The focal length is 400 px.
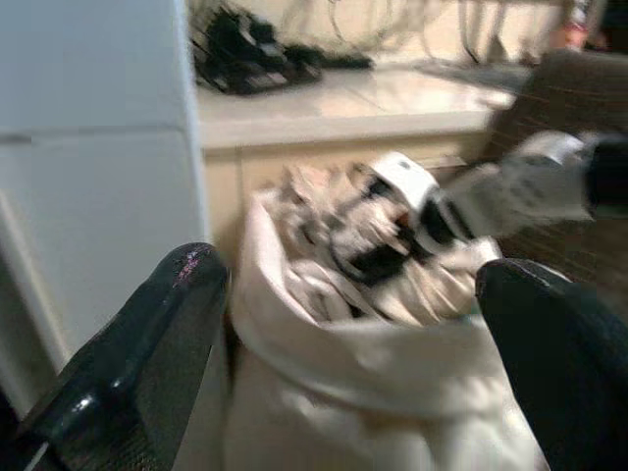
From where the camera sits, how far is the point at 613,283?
1.637 ft

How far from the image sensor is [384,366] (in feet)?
1.004

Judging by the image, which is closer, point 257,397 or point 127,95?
point 127,95

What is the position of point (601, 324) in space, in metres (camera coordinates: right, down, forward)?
(0.048, 0.015, 0.067)

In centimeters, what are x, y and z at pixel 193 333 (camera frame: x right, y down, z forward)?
(-2.5, 1.9, 7.9)

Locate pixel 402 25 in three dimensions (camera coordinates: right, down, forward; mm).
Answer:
(221, -551, 1034)

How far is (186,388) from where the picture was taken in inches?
3.01

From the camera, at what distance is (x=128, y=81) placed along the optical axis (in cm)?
26.9

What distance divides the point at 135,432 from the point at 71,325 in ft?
1.092

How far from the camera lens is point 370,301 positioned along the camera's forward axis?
428mm

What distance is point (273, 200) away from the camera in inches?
19.24

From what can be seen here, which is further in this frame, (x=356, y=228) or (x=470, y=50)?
(x=470, y=50)

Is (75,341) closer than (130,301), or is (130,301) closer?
(130,301)

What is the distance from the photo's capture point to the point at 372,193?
0.419 meters

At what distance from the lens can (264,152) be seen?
583 mm

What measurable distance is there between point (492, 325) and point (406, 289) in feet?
1.141

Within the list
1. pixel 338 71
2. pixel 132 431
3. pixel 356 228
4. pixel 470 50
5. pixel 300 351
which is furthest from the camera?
pixel 470 50

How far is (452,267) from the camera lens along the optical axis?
1.492ft

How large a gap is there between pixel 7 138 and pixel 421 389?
0.340 metres

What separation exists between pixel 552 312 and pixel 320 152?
1.842 ft

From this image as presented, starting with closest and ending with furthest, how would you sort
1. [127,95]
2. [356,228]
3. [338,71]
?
[127,95]
[356,228]
[338,71]

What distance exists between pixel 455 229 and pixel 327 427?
20.8cm

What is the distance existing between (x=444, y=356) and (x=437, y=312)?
0.406 ft
